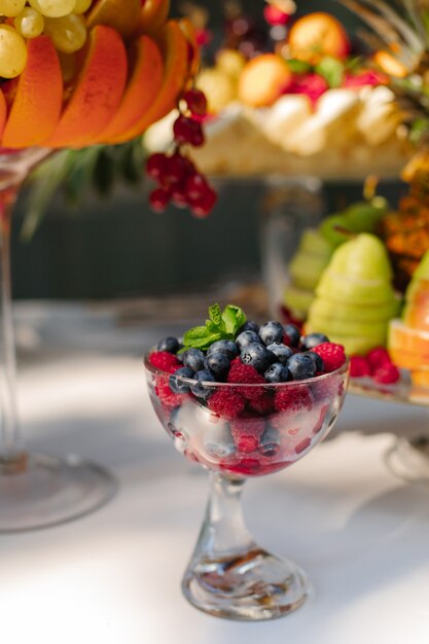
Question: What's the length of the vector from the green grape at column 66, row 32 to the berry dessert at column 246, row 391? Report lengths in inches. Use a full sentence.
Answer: The distance of the green grape at column 66, row 32 from the berry dessert at column 246, row 391 is about 8.6 in.

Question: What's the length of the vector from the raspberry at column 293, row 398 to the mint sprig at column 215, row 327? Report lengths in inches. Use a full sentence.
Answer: The distance of the raspberry at column 293, row 398 from the mint sprig at column 215, row 327 is about 2.5 in.

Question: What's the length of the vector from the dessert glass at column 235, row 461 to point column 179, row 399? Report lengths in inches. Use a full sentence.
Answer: The distance of the dessert glass at column 235, row 461 from point column 179, row 399 is about 1.7 in.

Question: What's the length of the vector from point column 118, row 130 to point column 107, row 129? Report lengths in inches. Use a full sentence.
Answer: The distance of point column 118, row 130 from point column 107, row 129 is about 0.4 in.

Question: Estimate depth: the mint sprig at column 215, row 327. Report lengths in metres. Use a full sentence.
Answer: The mint sprig at column 215, row 327 sits 0.720 m from the camera.

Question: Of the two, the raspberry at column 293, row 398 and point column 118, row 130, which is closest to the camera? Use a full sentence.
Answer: The raspberry at column 293, row 398 and point column 118, row 130 differ in depth, and the closer of them is the raspberry at column 293, row 398.

